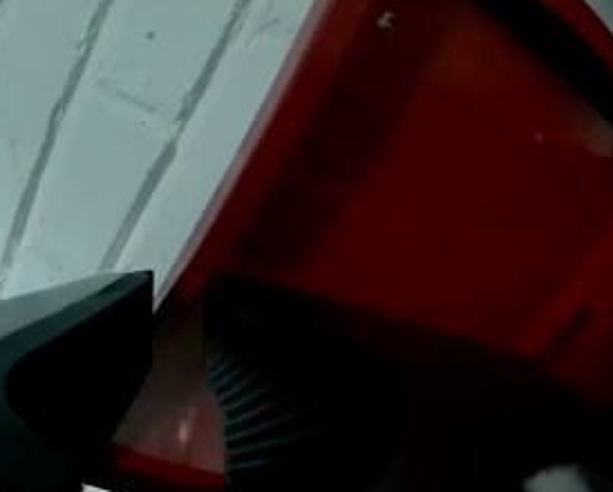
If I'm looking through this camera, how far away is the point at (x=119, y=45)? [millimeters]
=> Roughly 129 millimeters.
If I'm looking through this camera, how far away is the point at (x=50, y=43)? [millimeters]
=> Roughly 119 millimeters.
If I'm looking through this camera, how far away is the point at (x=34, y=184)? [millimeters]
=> Roughly 162 millimeters.
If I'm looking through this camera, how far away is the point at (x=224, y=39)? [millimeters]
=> Roughly 139 millimeters.
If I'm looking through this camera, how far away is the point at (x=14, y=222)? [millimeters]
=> Roughly 173 millimeters.
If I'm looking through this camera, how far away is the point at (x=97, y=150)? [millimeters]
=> Roughly 158 millimeters.
